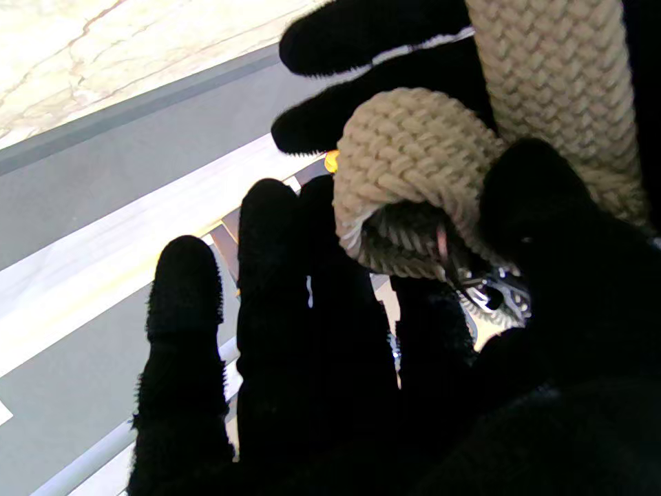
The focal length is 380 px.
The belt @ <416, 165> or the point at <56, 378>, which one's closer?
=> The belt @ <416, 165>
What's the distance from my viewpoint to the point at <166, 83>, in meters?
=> 0.383 meters
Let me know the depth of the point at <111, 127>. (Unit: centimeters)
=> 36.2 centimeters
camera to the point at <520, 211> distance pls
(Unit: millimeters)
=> 75 millimeters
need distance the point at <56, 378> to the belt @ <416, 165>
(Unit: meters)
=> 0.356 meters
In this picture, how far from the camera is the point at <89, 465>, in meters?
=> 0.316 meters
